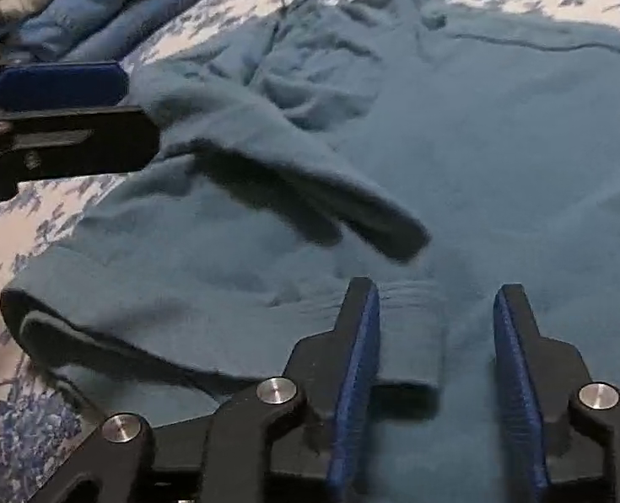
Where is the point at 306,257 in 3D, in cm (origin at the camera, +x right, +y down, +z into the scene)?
(-0.1, 0.2, 18.0)

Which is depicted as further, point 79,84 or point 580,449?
point 79,84

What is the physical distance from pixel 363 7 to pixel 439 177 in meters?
0.187

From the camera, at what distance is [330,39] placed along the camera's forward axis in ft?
0.971

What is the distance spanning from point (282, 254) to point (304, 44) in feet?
0.573

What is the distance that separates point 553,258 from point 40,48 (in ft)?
1.453

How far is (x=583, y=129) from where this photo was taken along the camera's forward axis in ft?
0.573

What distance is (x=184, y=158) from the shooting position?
0.740 feet

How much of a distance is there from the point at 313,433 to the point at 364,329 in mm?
33

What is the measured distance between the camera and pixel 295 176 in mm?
185

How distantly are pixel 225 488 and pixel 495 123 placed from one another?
0.180 meters

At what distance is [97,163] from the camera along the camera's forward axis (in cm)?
13.6

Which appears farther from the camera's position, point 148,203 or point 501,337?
point 148,203

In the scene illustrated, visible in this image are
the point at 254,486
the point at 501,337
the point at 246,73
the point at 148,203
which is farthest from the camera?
the point at 246,73

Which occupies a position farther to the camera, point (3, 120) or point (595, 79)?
point (595, 79)

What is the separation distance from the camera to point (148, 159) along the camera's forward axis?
14.5 centimetres

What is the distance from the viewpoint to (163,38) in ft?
1.486

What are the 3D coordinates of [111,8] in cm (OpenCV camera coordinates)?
(-20.0, -21.5, 43.0)

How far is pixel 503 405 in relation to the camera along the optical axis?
12.1 cm

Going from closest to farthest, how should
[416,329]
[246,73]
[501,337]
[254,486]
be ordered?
[254,486]
[501,337]
[416,329]
[246,73]

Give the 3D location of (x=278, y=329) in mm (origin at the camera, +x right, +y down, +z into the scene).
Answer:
(-10, 24, 156)

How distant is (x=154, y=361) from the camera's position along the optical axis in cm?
16.3

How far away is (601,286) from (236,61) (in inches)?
9.03
